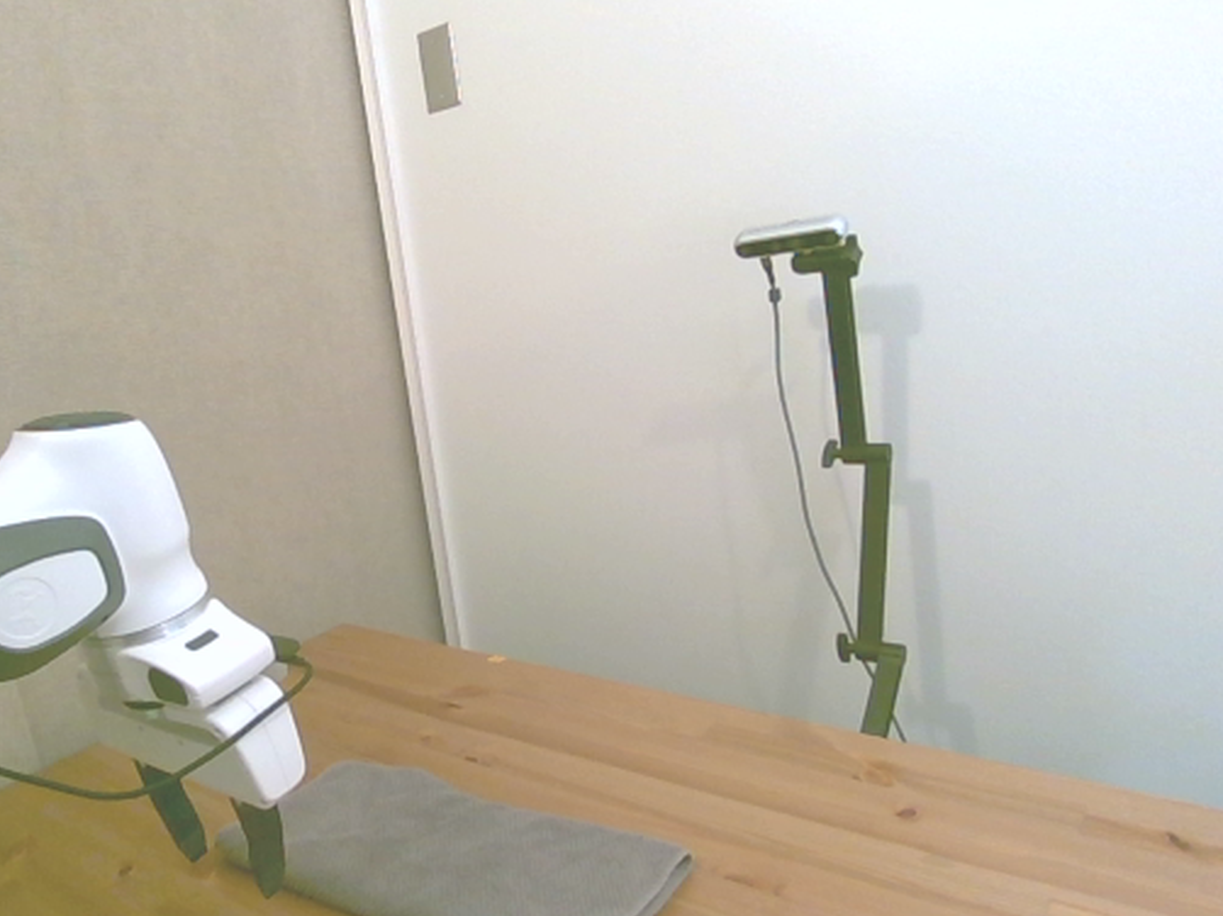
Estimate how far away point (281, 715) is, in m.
0.613
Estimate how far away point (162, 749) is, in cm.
66.4
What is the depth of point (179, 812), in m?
0.718
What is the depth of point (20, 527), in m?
0.528
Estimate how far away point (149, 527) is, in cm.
59.0
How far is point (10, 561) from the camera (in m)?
0.513
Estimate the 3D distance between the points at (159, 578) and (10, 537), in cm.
10.0
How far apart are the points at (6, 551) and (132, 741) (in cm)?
22.2
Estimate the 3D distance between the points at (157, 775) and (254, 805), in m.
0.102
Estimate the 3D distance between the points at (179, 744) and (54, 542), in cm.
18.2
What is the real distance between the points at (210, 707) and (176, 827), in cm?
18.0
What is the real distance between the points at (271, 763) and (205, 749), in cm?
5.3
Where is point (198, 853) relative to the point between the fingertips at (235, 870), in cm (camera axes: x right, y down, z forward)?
-3.4, -0.5, 2.2
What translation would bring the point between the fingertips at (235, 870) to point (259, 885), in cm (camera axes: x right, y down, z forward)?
2.7, -0.4, -4.0
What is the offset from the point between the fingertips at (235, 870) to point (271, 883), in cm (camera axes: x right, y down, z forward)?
3.5, -0.4, -3.5
